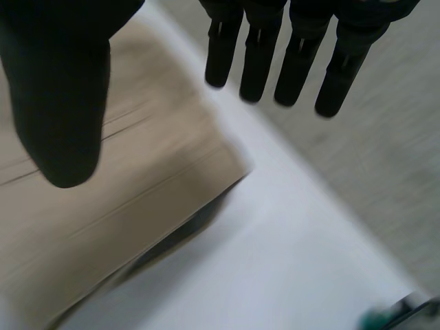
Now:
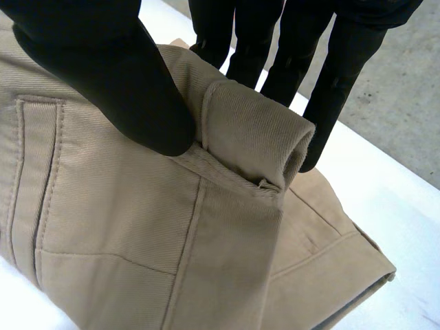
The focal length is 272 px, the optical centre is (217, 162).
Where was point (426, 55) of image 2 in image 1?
[364, 121]
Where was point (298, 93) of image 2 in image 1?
[253, 126]
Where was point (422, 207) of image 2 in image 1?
[336, 254]
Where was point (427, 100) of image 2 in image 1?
[359, 160]
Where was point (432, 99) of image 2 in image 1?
[362, 160]
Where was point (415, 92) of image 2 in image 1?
[350, 150]
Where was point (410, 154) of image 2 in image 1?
[338, 202]
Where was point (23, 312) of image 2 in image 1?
out of view
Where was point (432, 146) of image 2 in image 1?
[356, 199]
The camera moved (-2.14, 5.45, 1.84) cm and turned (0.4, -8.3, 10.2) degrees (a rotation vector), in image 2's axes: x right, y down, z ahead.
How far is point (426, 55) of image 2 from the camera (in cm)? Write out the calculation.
In image 1: (364, 121)
Lens distortion: small
Without the rotation = (364, 121) rotated by (-0.4, 8.3, -10.2) degrees = (408, 88)
Shift in y = 88 - 55 = 33 px
Pixels from centre = 88 - 162 = -74 px
Depth = (focal length * move down - pixels from centre * move ahead) / shift = (272 * 5.45 - (-74) * 1.84) / 33 = (1482.4 - (-136.16)) / 33 = 1618.56 / 33 = 49.0 cm
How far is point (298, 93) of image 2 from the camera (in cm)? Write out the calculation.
In image 1: (253, 126)
Lens distortion: small
Without the rotation = (253, 126) rotated by (-0.4, 8.3, -10.2) degrees = (287, 117)
Shift in y = 117 - 93 = 24 px
Pixels from centre = 117 - 162 = -45 px
Depth = (focal length * move down - pixels from centre * move ahead) / shift = (272 * 5.45 - (-45) * 1.84) / 24 = (1482.4 - (-82.8)) / 24 = 1565.2 / 24 = 65.2 cm
